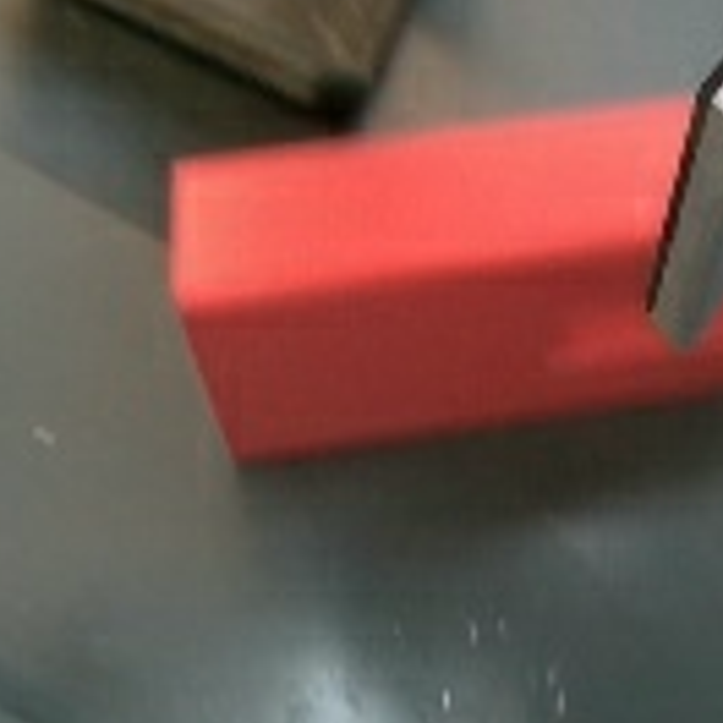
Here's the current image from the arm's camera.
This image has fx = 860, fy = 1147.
Q: Check the photo: how much farther is the spot at pixel (484, 106) than the spot at pixel (490, 484), in mm? A rough figure will do. Leave out the unit.
A: 37
Q: Check the photo: how much farther is the spot at pixel (627, 95) than the spot at pixel (287, 161), in mm? A rough figure will do. Leave out the unit.
A: 78
Q: Estimate the distance from the camera to the spot at pixel (660, 544). I need it in mm. A rough figure will do. Leave out the unit.
A: 206
